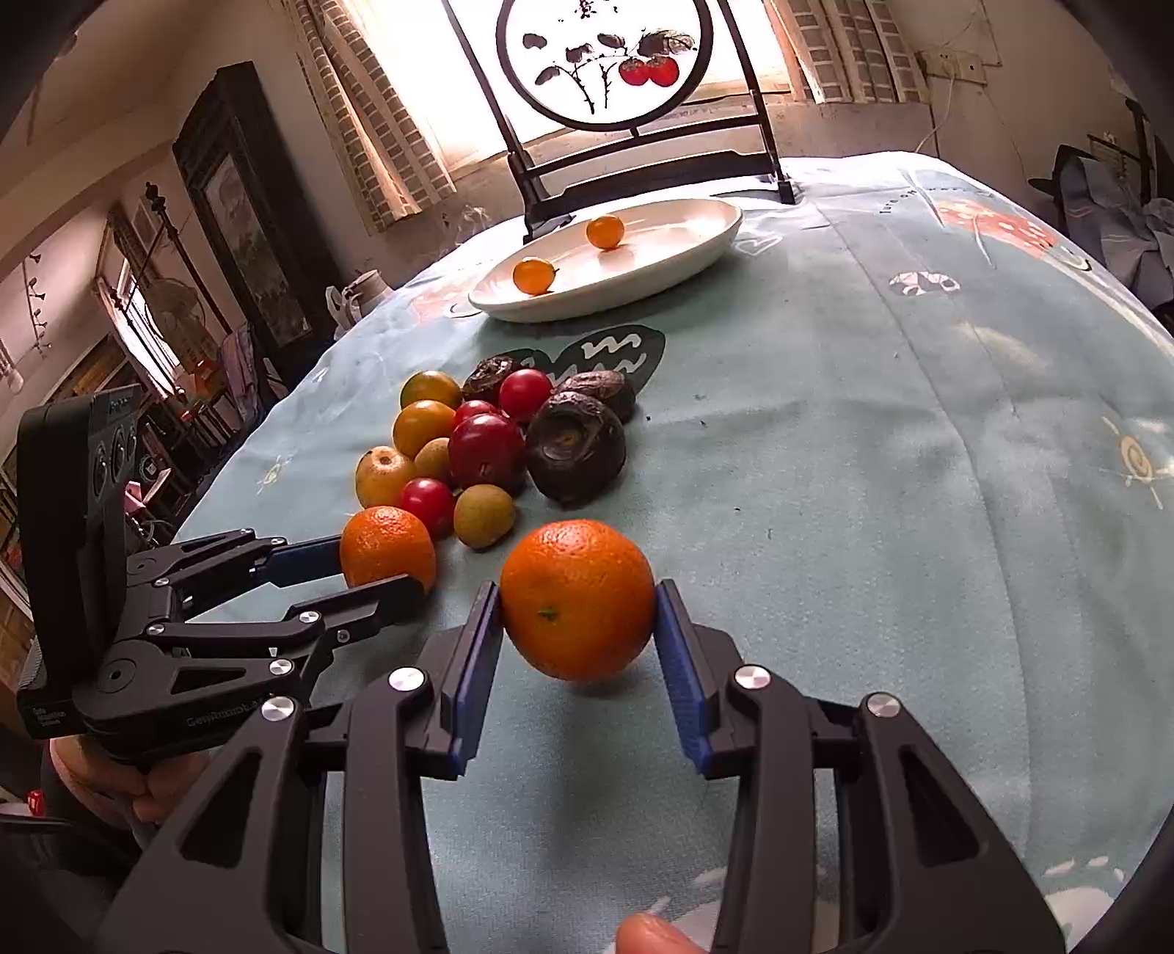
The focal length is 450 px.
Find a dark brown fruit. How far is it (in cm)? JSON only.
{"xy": [577, 452], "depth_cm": 18.4}
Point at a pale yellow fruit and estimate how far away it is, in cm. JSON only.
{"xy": [483, 518], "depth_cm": 18.1}
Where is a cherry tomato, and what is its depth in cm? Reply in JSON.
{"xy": [425, 498], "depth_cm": 20.1}
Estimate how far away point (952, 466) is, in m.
0.12
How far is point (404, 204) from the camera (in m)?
1.05
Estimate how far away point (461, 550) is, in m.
0.20
